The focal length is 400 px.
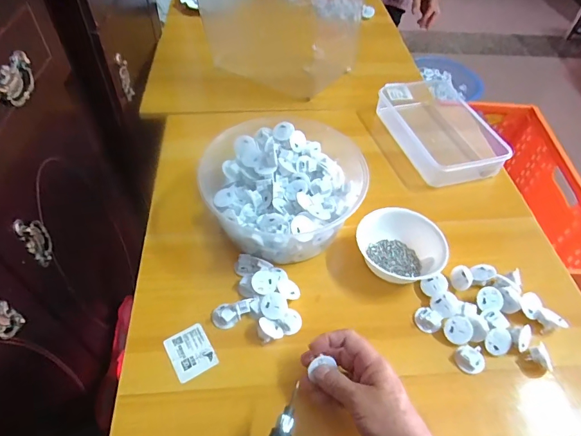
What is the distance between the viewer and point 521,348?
485 millimetres

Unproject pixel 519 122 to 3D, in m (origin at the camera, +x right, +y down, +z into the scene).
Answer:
(0.631, -0.263, 1.119)

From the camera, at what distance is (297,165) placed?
587mm

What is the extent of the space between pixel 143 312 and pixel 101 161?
0.372 metres

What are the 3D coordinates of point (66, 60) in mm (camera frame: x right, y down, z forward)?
(-331, -233, 574)

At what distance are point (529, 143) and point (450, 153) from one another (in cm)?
57.0

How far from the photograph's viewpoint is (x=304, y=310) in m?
0.519

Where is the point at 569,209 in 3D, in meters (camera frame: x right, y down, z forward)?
(0.667, -0.021, 0.976)

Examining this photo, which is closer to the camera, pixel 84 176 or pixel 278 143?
pixel 278 143

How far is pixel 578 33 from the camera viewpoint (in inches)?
69.83

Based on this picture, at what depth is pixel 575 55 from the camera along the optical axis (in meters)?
1.848

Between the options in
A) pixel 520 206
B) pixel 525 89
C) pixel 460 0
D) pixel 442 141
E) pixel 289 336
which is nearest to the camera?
pixel 289 336

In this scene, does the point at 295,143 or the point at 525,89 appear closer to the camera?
the point at 295,143

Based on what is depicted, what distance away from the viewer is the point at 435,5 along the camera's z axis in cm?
109.2

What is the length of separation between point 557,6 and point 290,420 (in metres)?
2.195

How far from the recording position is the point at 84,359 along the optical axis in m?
0.690

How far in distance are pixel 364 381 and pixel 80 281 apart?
53.2 centimetres

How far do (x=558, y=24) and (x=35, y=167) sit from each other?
2.196m

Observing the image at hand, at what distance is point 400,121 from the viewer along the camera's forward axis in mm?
685

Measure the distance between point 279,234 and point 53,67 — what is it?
39.3 centimetres

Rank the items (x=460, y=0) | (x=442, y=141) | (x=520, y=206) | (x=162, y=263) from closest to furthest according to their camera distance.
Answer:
1. (x=162, y=263)
2. (x=520, y=206)
3. (x=442, y=141)
4. (x=460, y=0)

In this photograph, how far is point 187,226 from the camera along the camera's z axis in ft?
1.930
